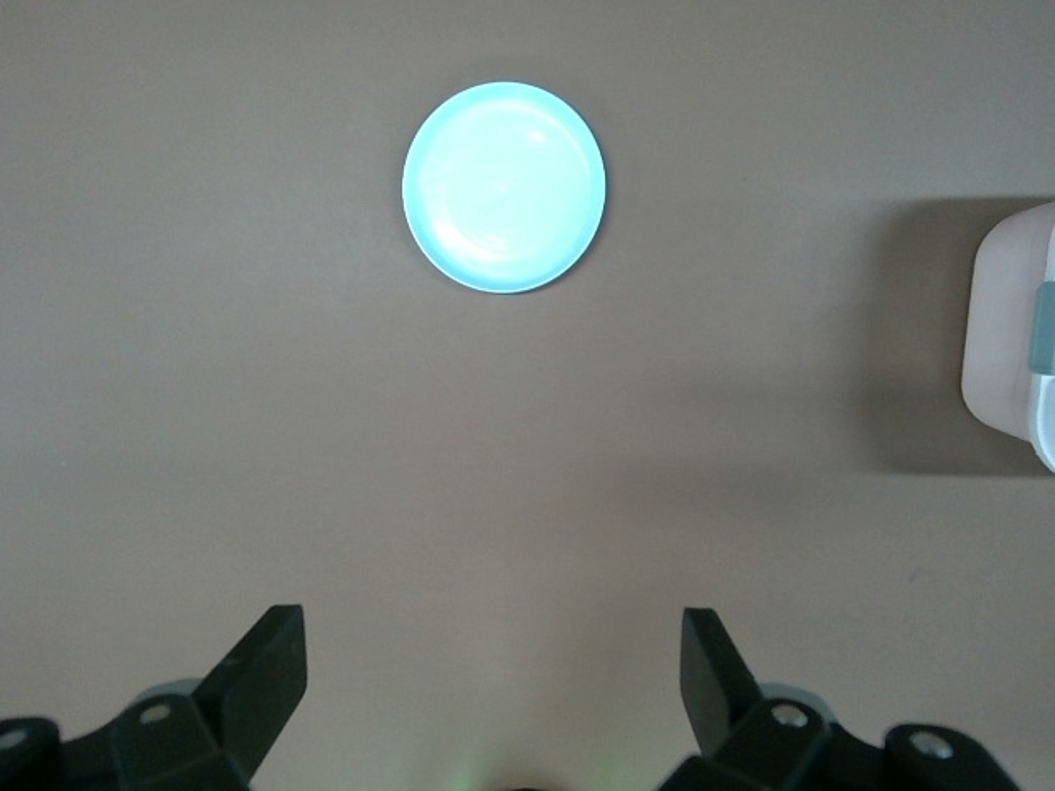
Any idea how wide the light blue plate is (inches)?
7.3
